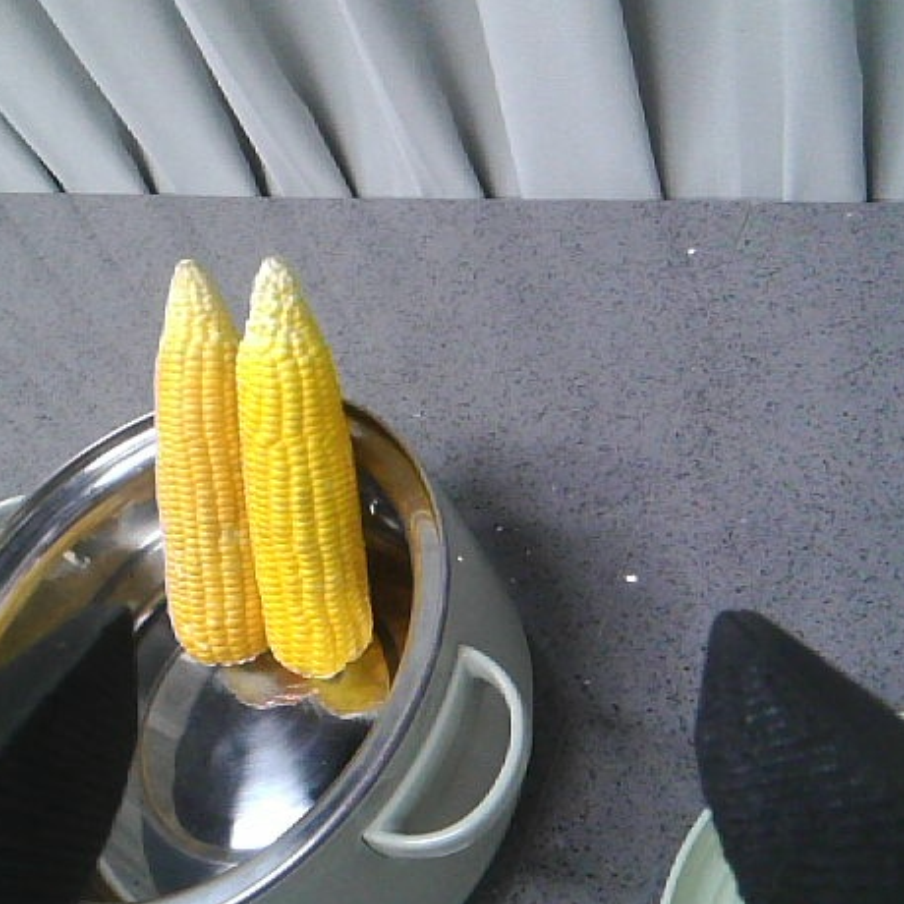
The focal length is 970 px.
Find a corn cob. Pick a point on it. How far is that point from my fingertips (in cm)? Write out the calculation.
Where the fingertips would meet: at (426, 678), depth ~ 12.0 cm
Corn cob: at (293, 427), depth ~ 37.4 cm
Ahead = object depth - fingertip depth = 37.4 - 12.0 = 25.4 cm
Right of the fingertips ~ -5.1 cm
Down from the fingertips ~ -3.4 cm
Distance = sqrt(ahead**2 + right**2 + down**2) = sqrt(25.4**2 + (-5.1)**2 + (-3.4)**2) = 26.1 cm
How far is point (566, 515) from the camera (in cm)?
51.3
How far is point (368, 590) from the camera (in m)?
0.438
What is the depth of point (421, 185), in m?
0.725
